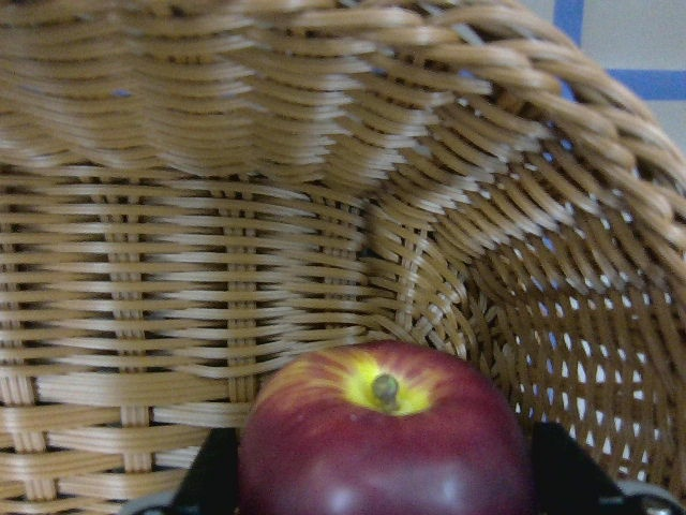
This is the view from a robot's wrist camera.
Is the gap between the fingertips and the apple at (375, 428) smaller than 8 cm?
yes
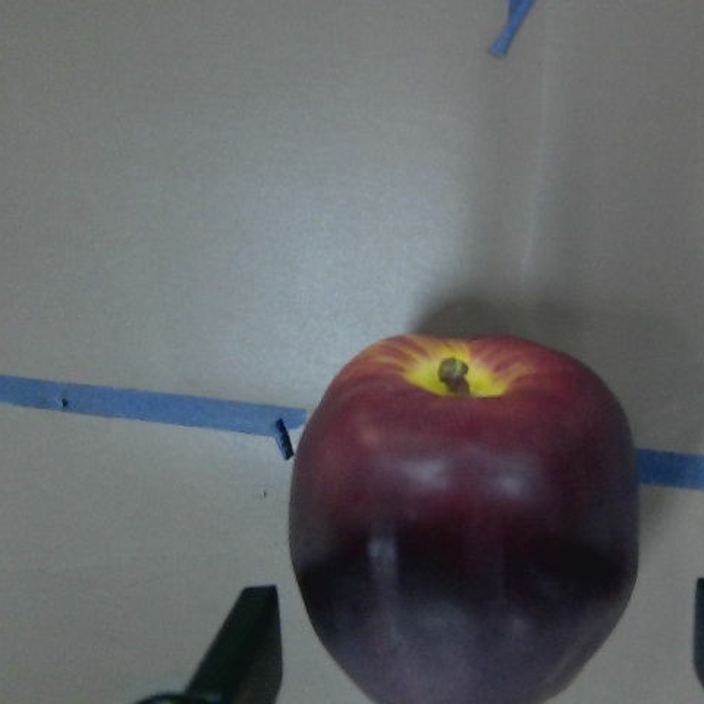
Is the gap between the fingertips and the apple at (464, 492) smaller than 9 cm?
yes
